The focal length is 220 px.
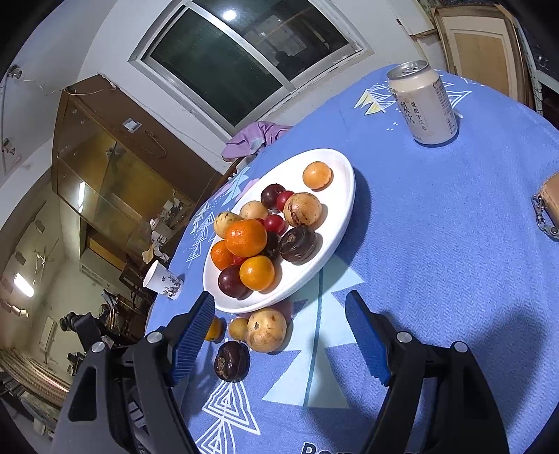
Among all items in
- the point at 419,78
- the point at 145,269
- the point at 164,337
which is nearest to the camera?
the point at 164,337

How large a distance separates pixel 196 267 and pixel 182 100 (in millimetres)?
1363

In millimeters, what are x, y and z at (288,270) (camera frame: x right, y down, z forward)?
(8, 35, 233)

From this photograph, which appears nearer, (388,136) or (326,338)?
(326,338)

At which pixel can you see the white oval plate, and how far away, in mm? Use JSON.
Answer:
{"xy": [340, 195], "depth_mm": 241}

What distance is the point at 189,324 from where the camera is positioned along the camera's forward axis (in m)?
0.085

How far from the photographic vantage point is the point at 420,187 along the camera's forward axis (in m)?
0.177

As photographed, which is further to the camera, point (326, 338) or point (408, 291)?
point (326, 338)

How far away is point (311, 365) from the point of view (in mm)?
156

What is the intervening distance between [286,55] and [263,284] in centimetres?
143.9

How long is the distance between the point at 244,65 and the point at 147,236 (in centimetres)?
159.4

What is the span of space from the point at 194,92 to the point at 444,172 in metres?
1.663

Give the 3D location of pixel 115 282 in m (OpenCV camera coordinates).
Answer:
(-3.464, 0.933, 3.468)

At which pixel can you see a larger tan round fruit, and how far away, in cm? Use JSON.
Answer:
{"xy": [266, 330], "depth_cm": 17.9}

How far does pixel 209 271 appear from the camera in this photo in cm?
31.5

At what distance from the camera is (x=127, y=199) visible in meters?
1.341

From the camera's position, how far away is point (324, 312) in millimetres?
181

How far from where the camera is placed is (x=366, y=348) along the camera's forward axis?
8.4cm

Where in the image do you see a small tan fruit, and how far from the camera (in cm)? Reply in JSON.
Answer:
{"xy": [238, 328], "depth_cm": 21.3}

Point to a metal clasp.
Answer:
(539, 210)

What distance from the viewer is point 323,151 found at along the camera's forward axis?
277 mm

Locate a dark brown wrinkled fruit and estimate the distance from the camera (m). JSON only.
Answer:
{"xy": [231, 360], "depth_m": 0.193}
